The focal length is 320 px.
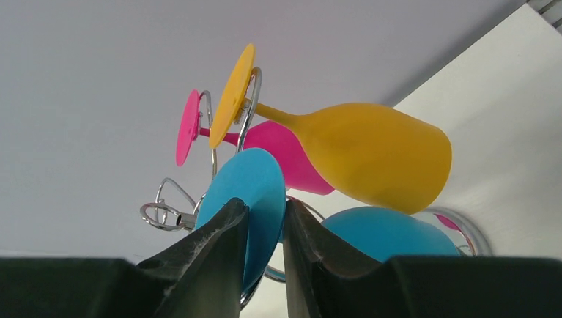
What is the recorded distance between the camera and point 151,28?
1.324 feet

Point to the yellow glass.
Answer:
[362, 153]

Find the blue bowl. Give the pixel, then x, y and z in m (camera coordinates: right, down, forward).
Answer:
(391, 234), at (0.070, 0.048, 0.201)

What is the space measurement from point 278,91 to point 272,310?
44.4 centimetres

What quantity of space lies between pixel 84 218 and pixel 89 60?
1.678 feet

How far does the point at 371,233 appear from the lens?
19.6 cm

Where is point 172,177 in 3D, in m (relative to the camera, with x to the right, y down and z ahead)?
(-0.235, 0.041, 0.675)

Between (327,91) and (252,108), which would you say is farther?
(327,91)

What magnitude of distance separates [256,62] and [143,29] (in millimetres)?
157

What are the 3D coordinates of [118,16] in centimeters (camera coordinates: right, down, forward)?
(-20.2, -17.7, 38.6)

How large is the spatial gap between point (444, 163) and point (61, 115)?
1.792ft

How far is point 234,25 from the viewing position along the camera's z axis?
0.41 meters

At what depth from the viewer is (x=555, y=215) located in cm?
33.0

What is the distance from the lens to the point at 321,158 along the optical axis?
8.84 inches

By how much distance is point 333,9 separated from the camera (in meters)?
0.41

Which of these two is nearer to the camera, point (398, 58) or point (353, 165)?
point (353, 165)

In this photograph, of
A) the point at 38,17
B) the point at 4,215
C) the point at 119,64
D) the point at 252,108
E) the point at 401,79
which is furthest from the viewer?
the point at 4,215

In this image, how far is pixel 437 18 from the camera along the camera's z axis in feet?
1.43

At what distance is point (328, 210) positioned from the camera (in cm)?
60.2
